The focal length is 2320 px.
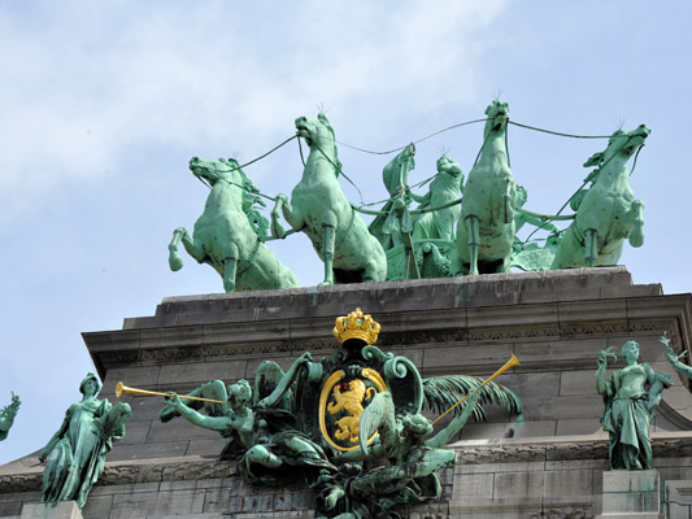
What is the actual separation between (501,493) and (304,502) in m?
2.48

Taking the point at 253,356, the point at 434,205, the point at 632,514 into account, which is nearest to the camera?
the point at 632,514

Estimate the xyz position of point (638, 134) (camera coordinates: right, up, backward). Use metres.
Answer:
(4.49, 1.93, -35.69)

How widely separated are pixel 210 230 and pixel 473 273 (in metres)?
4.66

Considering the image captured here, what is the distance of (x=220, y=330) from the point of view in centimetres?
3217

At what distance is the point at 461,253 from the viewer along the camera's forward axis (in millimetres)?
34489

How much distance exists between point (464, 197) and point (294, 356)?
4.25 metres

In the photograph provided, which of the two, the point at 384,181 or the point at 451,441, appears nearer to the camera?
the point at 451,441

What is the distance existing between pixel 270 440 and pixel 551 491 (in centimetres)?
367

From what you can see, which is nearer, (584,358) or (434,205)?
(584,358)

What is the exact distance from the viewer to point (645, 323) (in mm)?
30723

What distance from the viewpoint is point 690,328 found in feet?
102

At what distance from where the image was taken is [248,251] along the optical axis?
35855mm

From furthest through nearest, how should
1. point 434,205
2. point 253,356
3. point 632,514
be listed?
point 434,205, point 253,356, point 632,514

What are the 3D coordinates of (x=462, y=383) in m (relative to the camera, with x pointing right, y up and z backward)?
(1.51, -1.60, -29.93)

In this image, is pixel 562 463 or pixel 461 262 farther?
pixel 461 262

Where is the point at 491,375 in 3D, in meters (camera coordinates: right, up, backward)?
(1.92, -1.53, -30.66)

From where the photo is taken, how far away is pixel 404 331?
1236 inches

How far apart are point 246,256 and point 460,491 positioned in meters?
8.30

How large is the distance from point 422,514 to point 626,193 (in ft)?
27.9

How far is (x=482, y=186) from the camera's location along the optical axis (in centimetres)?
3417

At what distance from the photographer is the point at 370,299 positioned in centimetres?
3209

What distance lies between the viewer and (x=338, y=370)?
29.7 m
